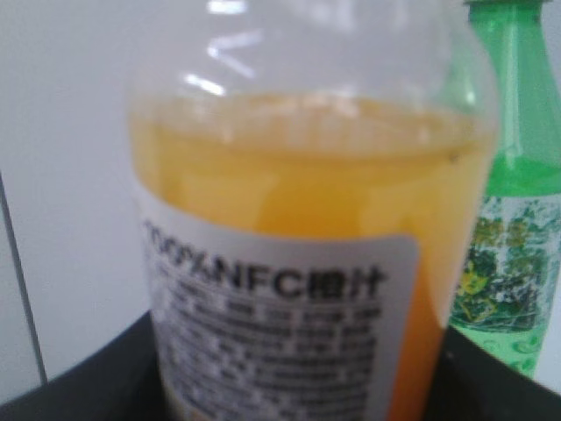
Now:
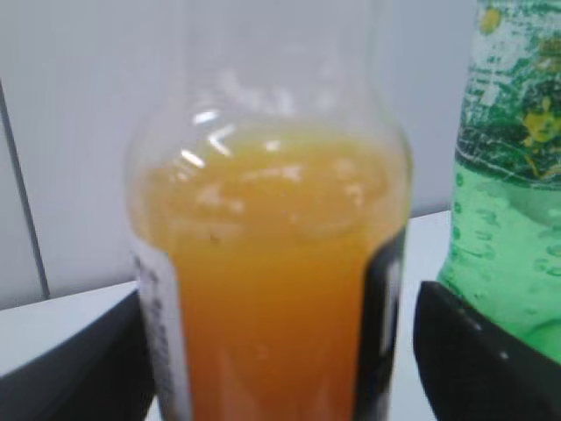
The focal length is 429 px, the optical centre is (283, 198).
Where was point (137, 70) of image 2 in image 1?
[119, 197]
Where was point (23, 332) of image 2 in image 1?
out of view
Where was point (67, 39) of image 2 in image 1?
[56, 178]
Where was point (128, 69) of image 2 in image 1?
[111, 197]
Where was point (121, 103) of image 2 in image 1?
[105, 225]
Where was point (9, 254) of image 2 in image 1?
[3, 366]
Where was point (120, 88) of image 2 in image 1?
[104, 213]
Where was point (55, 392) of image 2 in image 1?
on the gripper
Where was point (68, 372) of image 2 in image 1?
on the gripper
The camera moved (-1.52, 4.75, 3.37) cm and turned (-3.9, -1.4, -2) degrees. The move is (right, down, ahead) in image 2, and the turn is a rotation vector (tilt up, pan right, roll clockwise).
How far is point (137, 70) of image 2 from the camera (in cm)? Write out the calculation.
In image 1: (119, 197)
Lens distortion: small
Corrected for the turn = (119, 197) rotated by (3.9, 1.4, 2) degrees = (131, 162)
Shift in y = 162 - 70 = 92 px
Pixels from centre = 162 - 198 = -36 px
Depth = (focal length * move down - pixels from centre * move ahead) / shift = (429 * 4.75 - (-36) * 3.37) / 92 = (2037.75 - (-121.32)) / 92 = 2159.07 / 92 = 23.5 cm
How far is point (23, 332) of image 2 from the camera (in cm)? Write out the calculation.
In image 1: out of view, so can't triangulate
Depth ~ 21.7 cm
